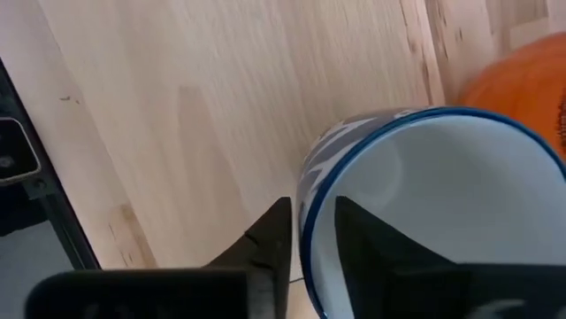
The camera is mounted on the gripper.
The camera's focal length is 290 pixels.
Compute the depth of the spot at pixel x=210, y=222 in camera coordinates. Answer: 8.5 inches.
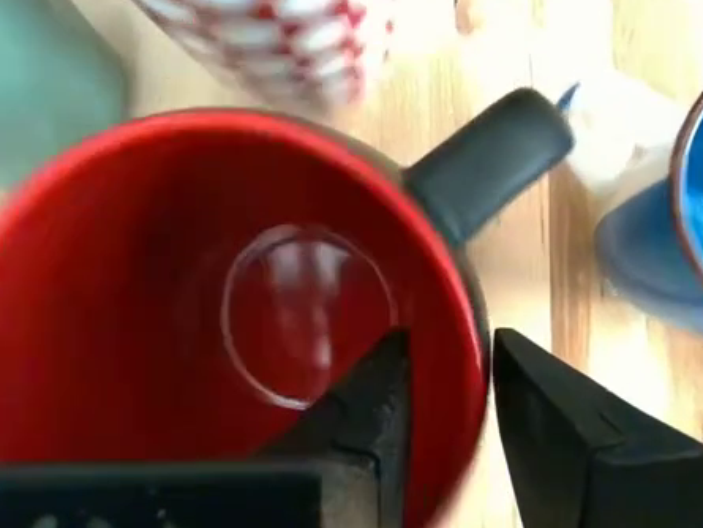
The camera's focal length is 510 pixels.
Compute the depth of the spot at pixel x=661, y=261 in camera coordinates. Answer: 5.7 inches.
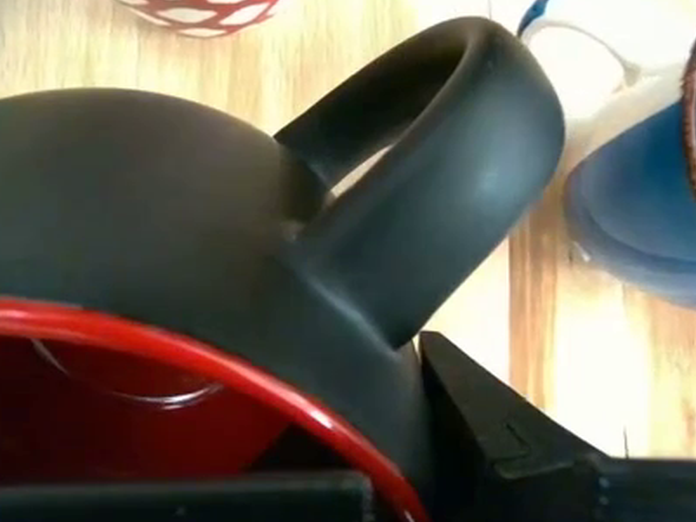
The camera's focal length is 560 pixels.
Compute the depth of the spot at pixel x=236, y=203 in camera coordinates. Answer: 2.7 inches.
